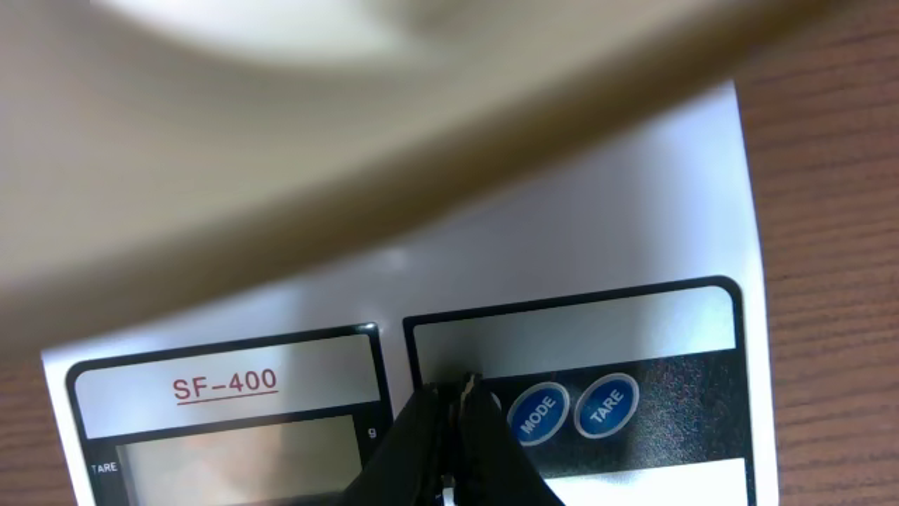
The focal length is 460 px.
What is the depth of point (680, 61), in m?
0.102
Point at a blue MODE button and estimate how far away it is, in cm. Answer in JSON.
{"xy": [538, 412], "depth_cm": 9.5}
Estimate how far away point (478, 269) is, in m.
0.092
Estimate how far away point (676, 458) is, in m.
0.095
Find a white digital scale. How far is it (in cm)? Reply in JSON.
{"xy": [579, 288], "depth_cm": 9.1}
